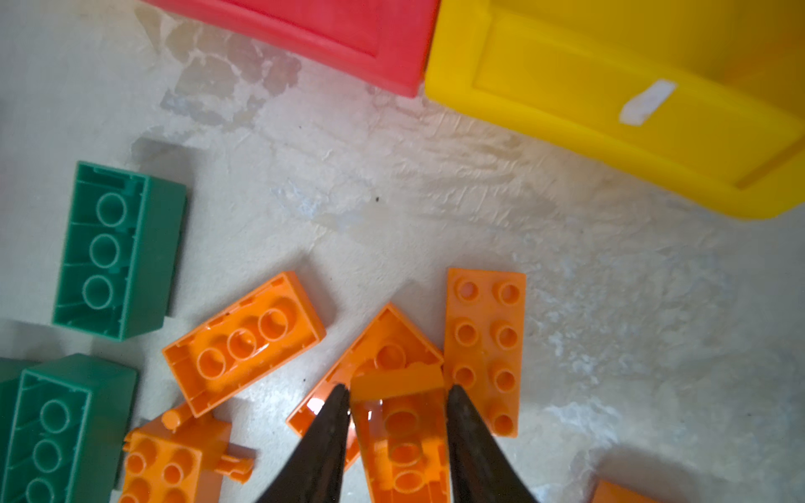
Q1. Would a sideways shift to the camera's left take the gripper away from or toward the green brick seen at (124, 226)?
A1. toward

Q2. In the picture, if the orange brick seen at (484, 320) slid a little to the left, would the sideways gap between the orange brick seen at (484, 320) and the green brick seen at (124, 226) widen?
A2. no

